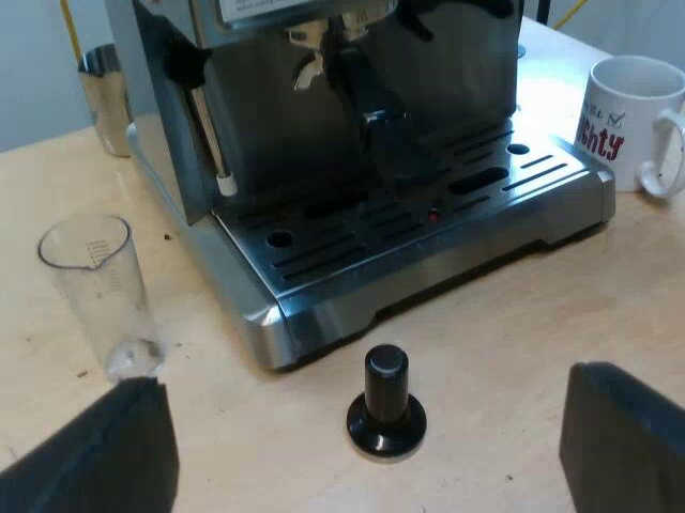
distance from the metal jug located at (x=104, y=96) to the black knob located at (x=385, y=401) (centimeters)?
I'd say 42.6 centimeters.
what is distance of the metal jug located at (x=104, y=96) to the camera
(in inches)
24.2 inches, roughly.
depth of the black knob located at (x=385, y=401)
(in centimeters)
That's 36.9 centimeters.
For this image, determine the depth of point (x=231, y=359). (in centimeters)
Roughly 45.4 centimeters from the viewpoint.
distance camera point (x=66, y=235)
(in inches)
Its depth is about 15.6 inches.
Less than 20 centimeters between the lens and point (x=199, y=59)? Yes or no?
No.
